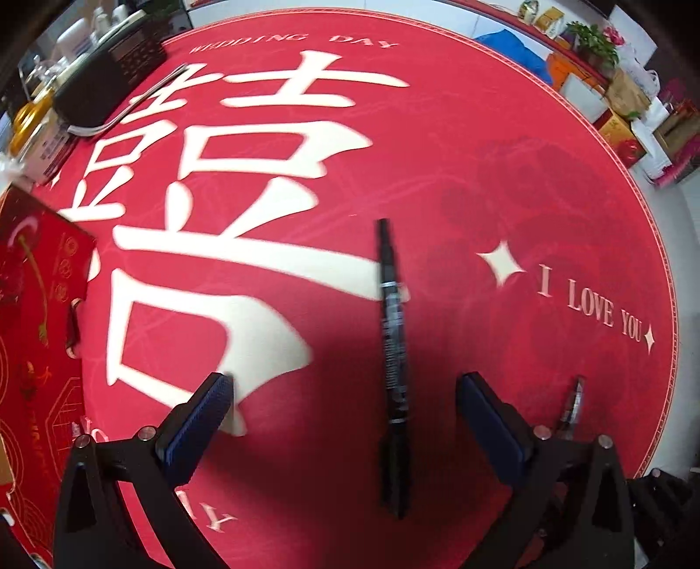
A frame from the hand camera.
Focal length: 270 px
How far does the point at (551, 223) lie from the point of view of this shot?
5 inches
From this vantage point, how far off is the point at (519, 399)?
4 inches
In this picture, how far from the camera is the point at (419, 329)?
5 inches
Camera-to-point at (435, 225) range?
5 inches
At what distance from the camera does the point at (557, 262) appear?
5 inches
Range to the point at (372, 356)?
5 inches
